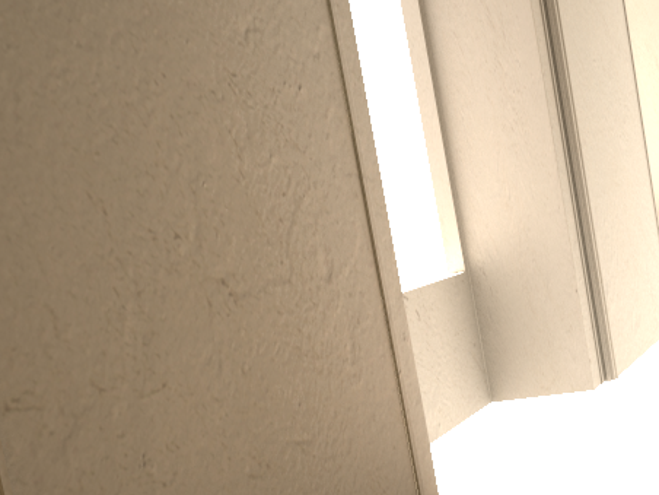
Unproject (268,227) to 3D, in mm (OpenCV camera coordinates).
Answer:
(-250, -81, 5521)

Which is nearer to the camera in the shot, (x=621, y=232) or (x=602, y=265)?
(x=602, y=265)

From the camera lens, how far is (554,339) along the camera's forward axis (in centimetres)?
1062

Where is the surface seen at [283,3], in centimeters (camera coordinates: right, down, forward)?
(-20, -109, 602)

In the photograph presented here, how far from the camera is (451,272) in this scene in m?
10.8

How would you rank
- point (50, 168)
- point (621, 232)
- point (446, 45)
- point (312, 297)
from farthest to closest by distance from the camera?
point (621, 232)
point (446, 45)
point (312, 297)
point (50, 168)

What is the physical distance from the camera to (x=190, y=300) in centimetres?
486

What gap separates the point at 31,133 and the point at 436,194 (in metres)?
6.90

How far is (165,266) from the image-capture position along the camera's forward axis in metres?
4.74

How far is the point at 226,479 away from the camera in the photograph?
4860 mm

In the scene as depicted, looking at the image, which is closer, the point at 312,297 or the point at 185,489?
the point at 185,489

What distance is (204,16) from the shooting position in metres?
5.33

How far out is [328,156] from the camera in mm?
6193

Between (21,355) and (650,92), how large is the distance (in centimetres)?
1510

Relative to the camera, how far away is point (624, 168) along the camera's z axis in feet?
41.0

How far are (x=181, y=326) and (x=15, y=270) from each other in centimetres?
90

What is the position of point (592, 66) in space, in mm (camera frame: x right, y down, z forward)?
(2394, -1641, 11813)

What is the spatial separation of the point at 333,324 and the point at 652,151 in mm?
12887

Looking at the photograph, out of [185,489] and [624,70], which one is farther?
[624,70]

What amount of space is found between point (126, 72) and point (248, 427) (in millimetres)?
1408

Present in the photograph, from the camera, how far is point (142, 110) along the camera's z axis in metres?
4.79

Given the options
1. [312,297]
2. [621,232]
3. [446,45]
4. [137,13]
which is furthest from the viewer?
[621,232]

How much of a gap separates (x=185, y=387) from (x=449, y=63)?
21.5ft
